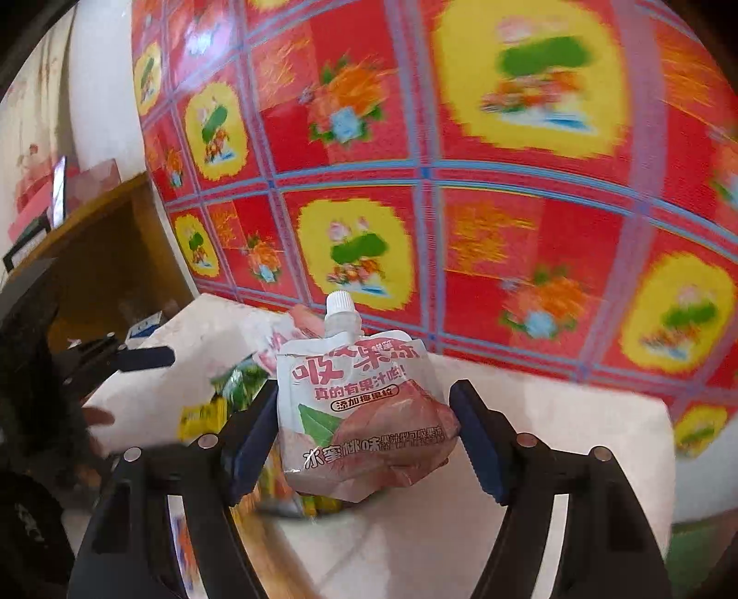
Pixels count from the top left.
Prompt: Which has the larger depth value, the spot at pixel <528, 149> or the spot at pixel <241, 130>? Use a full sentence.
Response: Given the spot at pixel <528, 149> and the spot at pixel <241, 130>, the farther one from the lens is the spot at pixel <241, 130>.

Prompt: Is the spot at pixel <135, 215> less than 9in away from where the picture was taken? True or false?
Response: False.

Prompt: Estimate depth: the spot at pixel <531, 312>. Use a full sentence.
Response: From the viewpoint of this photo, the spot at pixel <531, 312> is 7.5in away.

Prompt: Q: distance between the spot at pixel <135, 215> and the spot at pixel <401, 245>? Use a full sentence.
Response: The actual distance between the spot at pixel <135, 215> and the spot at pixel <401, 245> is close to 18.7in.

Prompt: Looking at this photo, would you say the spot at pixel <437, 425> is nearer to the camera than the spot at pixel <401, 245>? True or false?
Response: True.

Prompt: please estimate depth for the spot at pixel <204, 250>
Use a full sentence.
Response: The spot at pixel <204, 250> has a depth from the camera of 14.5in.

